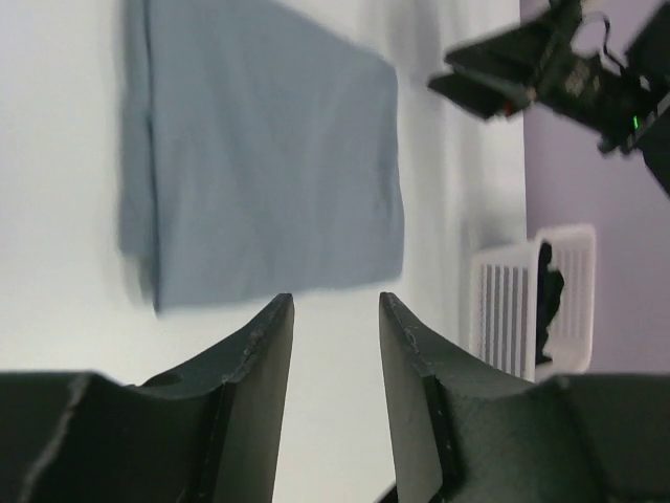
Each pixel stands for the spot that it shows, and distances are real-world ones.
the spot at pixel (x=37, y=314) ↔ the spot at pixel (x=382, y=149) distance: 13 in
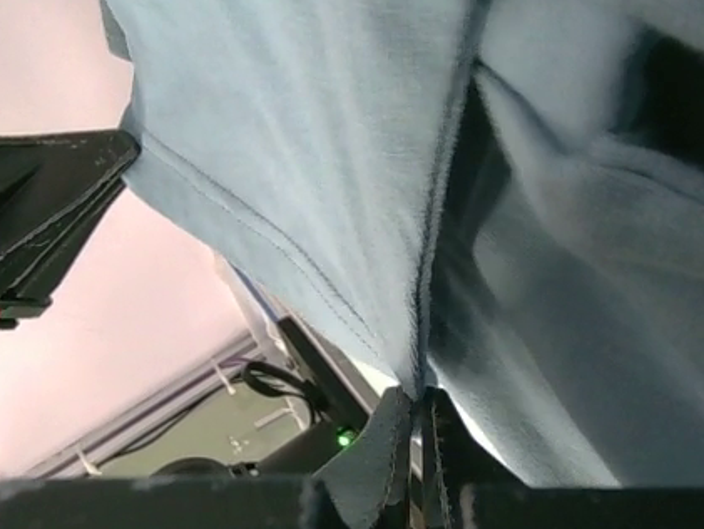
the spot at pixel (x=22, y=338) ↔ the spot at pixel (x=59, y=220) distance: 14 in
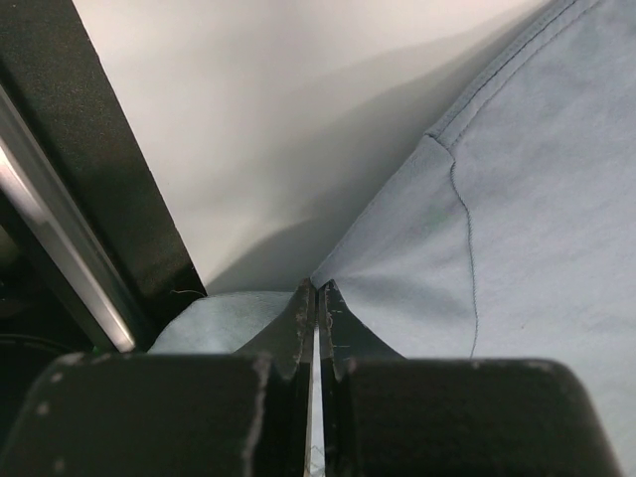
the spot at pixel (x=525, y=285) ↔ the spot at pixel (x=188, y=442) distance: 9 in
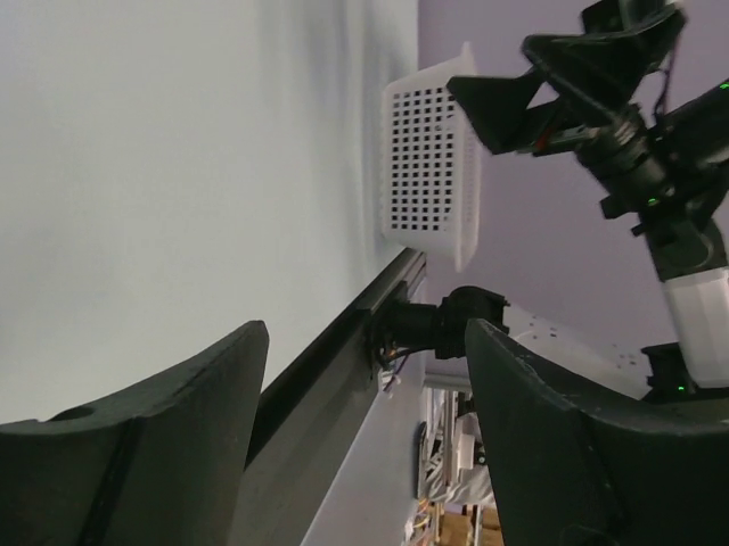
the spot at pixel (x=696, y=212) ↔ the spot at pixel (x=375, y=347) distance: 14 in
